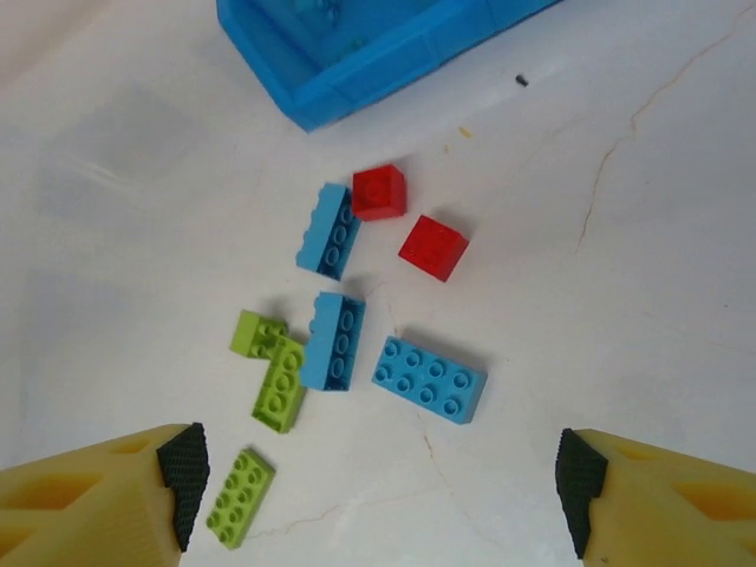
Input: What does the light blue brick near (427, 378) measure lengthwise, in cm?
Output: 6.5 cm
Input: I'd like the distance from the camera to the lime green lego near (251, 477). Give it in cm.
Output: 33.2 cm
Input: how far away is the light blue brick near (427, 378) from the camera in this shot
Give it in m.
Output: 0.276 m
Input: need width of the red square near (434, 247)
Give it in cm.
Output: 3.5 cm
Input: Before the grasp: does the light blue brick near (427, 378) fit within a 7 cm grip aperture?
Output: yes
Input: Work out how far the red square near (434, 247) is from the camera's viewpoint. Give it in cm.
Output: 29.1 cm
